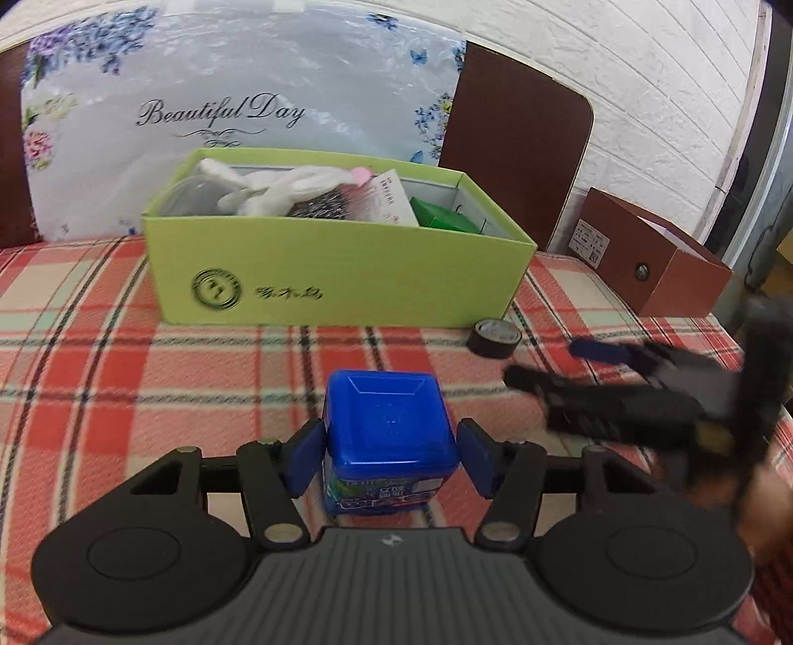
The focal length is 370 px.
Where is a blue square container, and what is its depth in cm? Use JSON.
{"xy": [389, 437], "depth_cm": 13.5}
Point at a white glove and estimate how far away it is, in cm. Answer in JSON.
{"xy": [268, 186], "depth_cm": 24.3}
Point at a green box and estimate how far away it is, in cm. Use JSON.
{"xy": [342, 268], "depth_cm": 23.9}
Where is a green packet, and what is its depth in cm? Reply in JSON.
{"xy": [441, 219], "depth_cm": 30.6}
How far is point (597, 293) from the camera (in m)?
0.424
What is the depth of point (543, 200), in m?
0.449
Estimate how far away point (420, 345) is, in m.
0.282
